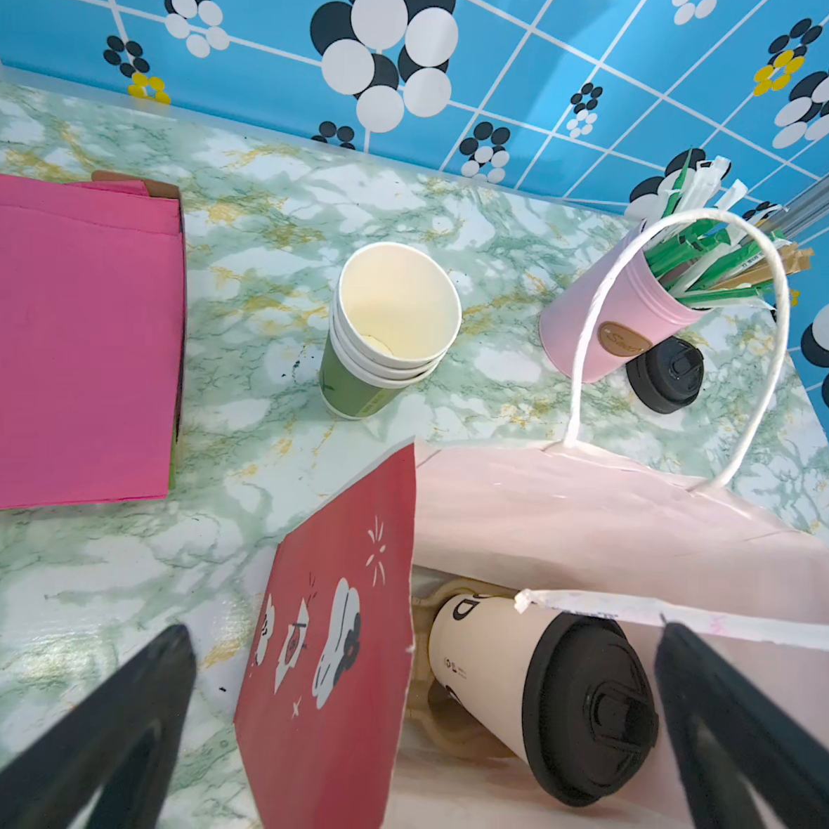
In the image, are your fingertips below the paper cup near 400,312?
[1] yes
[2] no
[1]
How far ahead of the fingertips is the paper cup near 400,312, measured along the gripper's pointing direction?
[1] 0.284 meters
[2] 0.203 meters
[1]
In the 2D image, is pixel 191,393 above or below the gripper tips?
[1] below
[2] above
[2]
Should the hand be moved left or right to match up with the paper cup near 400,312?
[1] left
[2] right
[1]
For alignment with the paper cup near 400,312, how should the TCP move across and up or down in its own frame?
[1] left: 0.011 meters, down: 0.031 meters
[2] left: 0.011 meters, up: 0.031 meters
[1]
